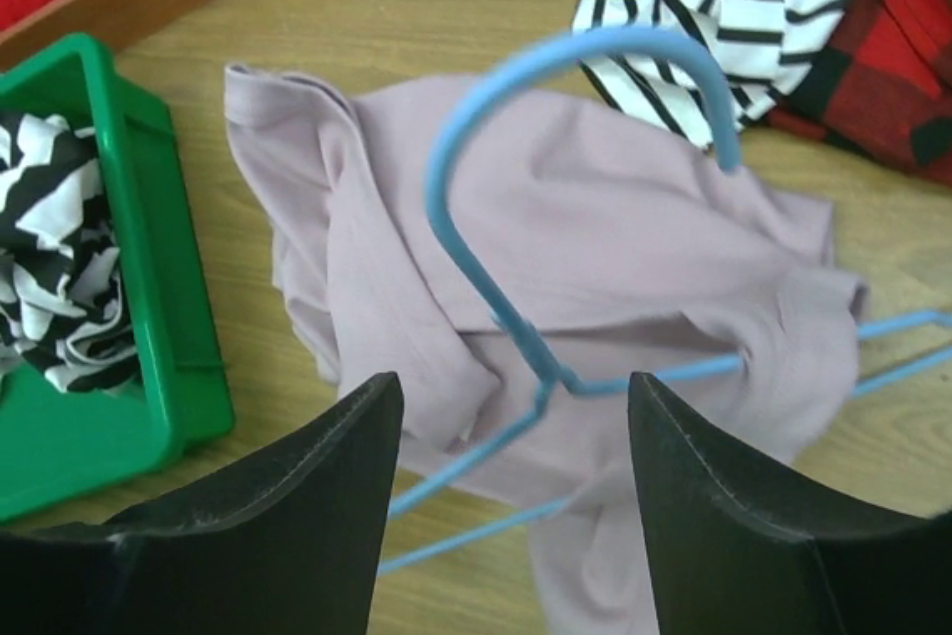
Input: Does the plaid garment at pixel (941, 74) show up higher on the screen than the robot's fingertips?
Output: yes
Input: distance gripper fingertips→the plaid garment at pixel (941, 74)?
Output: 0.239 m
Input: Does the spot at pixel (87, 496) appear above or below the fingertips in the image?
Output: below
